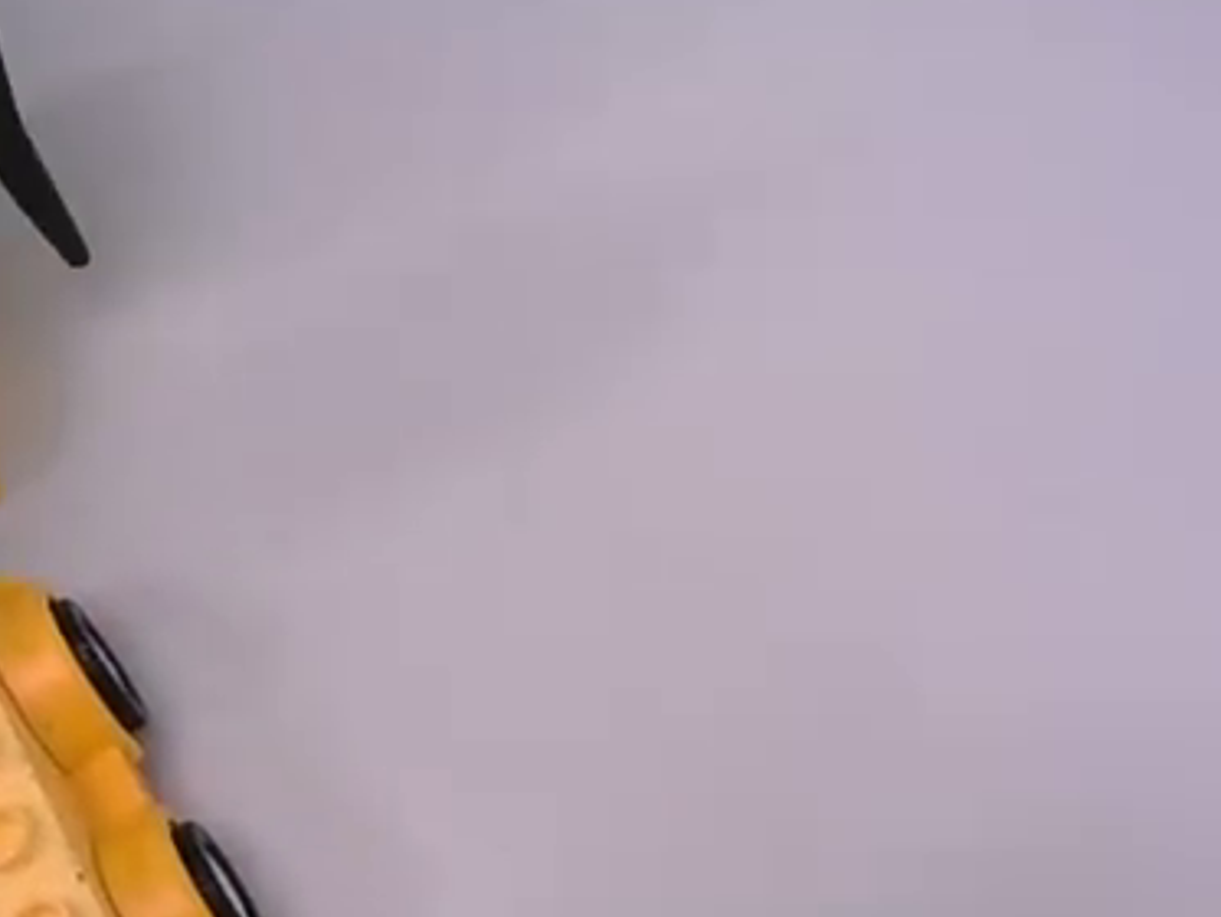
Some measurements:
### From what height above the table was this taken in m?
0.219 metres.

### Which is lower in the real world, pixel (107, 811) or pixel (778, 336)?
Pixel (778, 336).

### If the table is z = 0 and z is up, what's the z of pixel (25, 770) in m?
0.040 metres.

